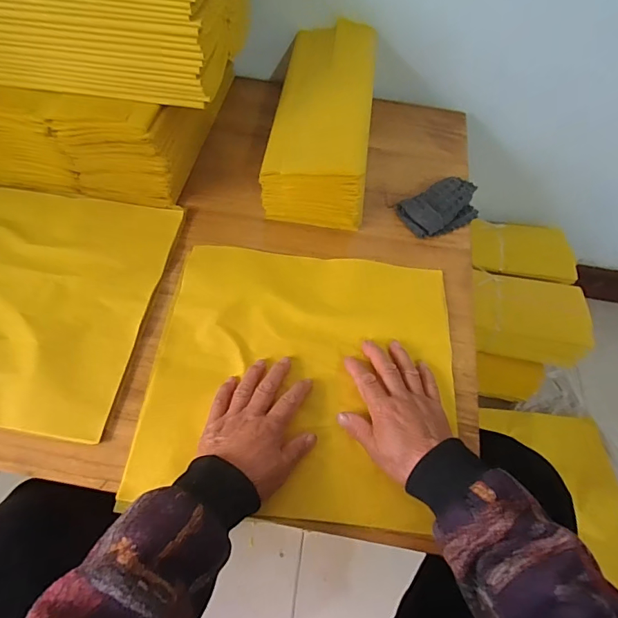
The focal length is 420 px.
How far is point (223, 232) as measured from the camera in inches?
21.92

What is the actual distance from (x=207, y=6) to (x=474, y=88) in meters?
0.923

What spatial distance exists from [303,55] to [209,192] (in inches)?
9.72

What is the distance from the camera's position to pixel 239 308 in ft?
1.582

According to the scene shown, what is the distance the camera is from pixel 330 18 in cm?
68.9

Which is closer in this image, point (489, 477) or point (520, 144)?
point (489, 477)

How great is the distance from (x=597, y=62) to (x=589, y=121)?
11.7cm

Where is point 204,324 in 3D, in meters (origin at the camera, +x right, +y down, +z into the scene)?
(-0.117, 0.017, 0.473)

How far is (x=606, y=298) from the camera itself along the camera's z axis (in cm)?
110.8

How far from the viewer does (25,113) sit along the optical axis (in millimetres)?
477

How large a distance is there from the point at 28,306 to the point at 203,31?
349 mm

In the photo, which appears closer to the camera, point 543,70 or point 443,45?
point 543,70

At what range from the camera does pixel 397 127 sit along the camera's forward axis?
2.200 feet

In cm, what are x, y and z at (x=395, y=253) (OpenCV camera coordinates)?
(11.2, -7.2, 54.8)

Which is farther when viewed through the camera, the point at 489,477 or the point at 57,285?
the point at 57,285

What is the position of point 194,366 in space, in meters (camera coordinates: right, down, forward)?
(-0.122, 0.061, 0.450)

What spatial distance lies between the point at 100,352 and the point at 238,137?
0.390 m

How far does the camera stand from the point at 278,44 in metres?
0.704

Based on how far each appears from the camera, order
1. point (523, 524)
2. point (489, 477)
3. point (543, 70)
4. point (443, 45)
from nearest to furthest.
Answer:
point (523, 524), point (489, 477), point (543, 70), point (443, 45)

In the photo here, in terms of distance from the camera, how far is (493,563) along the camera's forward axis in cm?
31.9

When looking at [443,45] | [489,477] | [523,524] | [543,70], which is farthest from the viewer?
[443,45]

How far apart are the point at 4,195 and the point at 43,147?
9.5 cm

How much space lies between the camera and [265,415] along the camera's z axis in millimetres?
398
